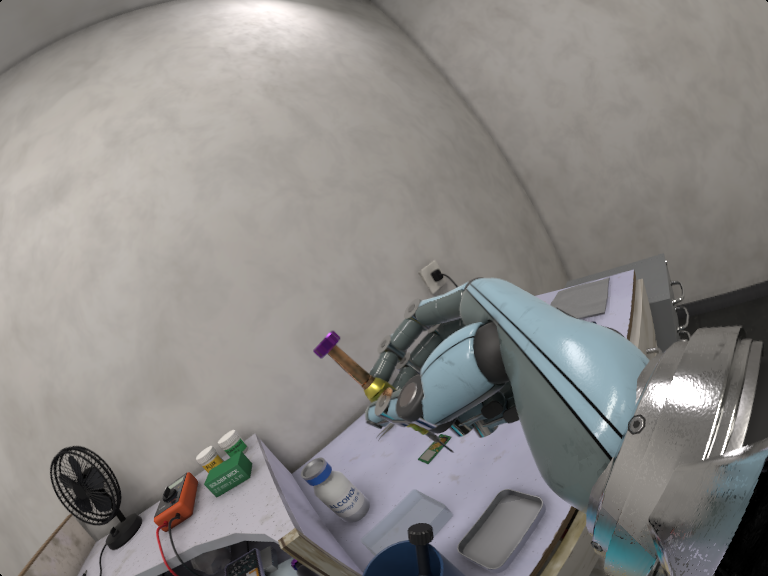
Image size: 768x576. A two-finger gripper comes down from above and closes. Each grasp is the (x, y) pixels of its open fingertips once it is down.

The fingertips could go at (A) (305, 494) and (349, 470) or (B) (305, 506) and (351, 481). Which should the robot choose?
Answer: A

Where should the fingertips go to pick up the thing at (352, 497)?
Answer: [[310, 496], [344, 467]]

